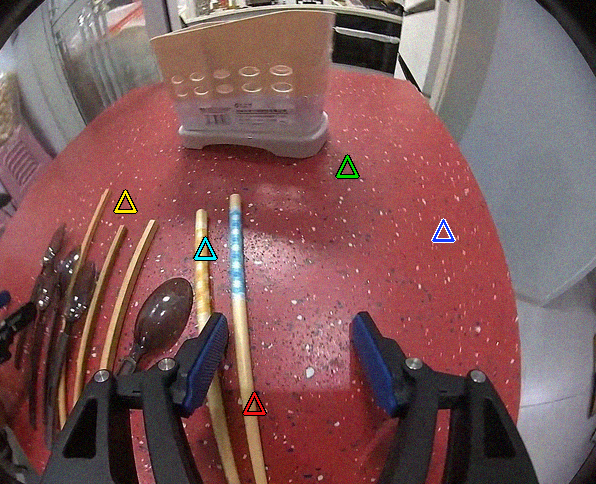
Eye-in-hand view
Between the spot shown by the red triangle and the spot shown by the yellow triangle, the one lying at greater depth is the spot shown by the yellow triangle.
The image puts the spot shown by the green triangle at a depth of twenty centimetres.
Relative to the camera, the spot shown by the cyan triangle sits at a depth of fourteen centimetres.
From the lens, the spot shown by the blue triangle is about sixteen centimetres away.
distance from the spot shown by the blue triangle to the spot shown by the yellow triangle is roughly twenty-eight centimetres
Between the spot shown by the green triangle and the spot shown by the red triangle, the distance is nineteen centimetres.
